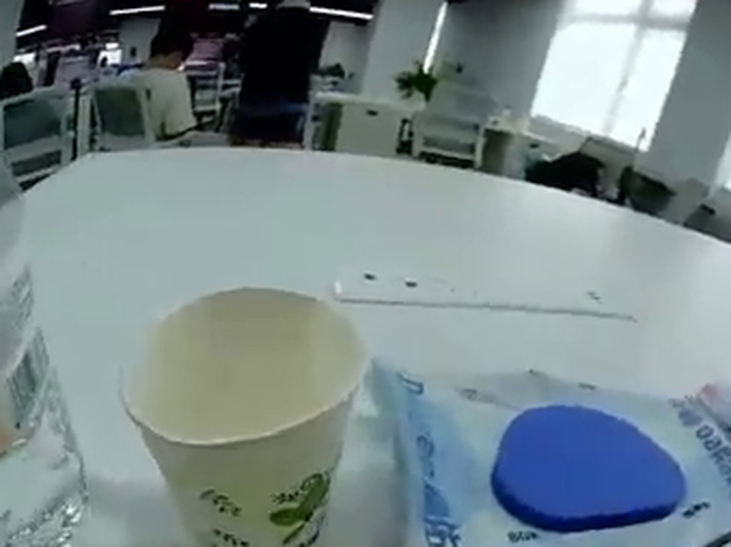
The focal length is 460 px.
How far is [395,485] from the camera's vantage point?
178mm

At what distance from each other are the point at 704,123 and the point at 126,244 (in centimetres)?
309.4

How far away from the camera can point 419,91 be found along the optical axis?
3.232 meters

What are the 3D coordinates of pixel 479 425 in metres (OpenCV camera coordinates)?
(0.052, 0.070, 0.198)

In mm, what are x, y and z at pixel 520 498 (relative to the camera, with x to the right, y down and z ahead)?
(61, 90, 160)

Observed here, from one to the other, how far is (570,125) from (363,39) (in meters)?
3.076

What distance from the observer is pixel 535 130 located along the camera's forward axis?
12.952ft

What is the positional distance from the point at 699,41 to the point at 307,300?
3.426 meters

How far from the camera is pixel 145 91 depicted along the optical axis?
1.804 m

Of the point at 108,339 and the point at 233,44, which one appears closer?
the point at 108,339

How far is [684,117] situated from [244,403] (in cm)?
326.1

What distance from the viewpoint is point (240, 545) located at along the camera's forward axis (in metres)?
0.115

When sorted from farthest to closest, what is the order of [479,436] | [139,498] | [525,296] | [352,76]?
[352,76]
[525,296]
[479,436]
[139,498]

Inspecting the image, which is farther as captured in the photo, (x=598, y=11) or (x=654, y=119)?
(x=598, y=11)

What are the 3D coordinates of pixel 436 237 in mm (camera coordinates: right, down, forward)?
(74, -38, 482)

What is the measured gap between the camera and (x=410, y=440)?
0.565ft

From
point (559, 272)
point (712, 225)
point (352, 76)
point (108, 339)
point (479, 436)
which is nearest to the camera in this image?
point (479, 436)

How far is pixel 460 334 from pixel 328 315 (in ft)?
0.578

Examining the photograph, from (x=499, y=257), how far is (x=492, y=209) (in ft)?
0.671

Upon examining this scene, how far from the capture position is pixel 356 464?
187 mm

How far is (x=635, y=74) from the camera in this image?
2908mm

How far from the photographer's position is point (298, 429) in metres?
0.099

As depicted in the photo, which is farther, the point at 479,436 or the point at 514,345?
the point at 514,345
